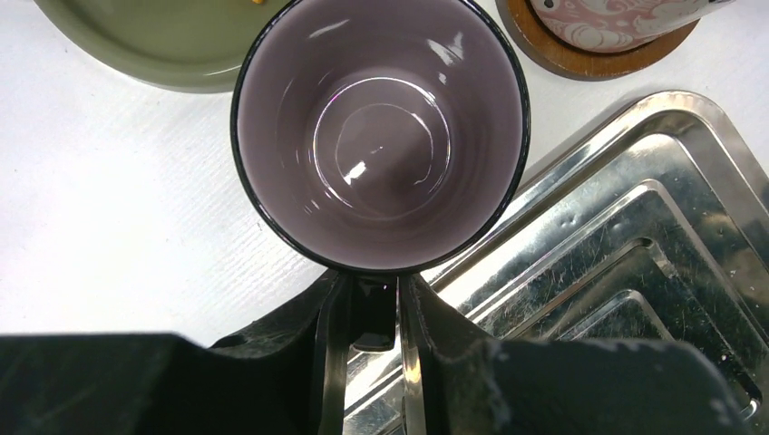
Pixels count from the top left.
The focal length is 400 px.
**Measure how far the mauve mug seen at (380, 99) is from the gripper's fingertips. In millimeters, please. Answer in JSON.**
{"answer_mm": 61}

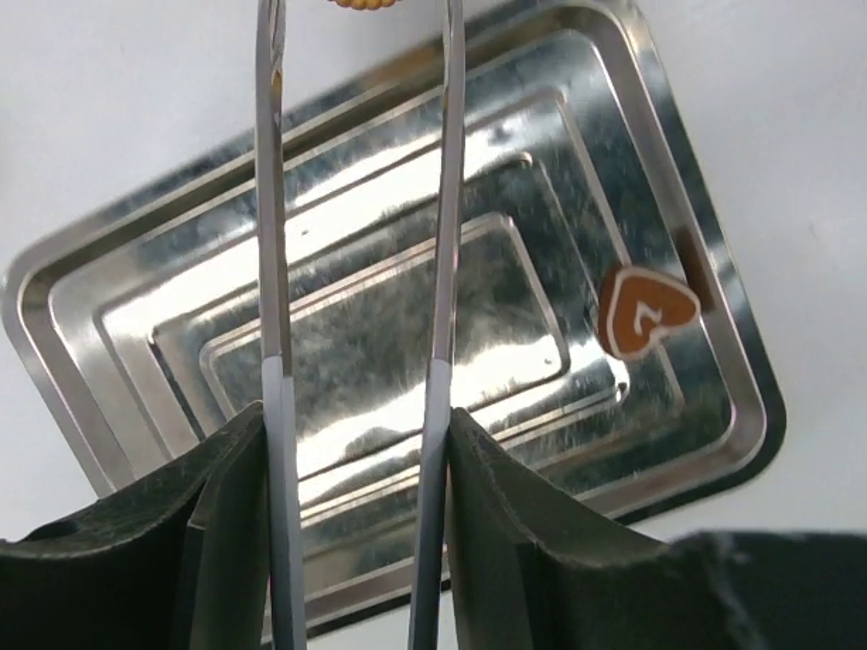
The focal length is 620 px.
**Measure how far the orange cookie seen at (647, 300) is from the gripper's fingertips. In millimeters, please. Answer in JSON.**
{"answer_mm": 197}

